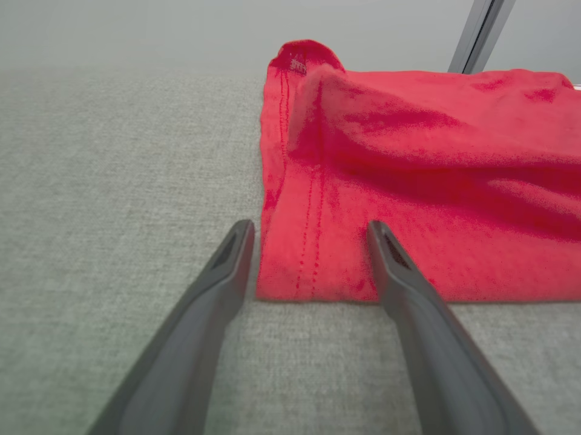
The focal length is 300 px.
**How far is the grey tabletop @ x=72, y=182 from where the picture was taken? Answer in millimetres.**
Roughly 141 mm

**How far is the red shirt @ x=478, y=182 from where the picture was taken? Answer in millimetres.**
Roughly 111 mm

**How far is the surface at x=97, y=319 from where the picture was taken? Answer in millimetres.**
Roughly 95 mm

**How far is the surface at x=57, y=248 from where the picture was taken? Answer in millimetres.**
Roughly 115 mm

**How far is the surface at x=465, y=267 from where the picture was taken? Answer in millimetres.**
Roughly 100 mm

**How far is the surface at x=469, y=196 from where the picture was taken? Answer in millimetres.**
Roughly 115 mm

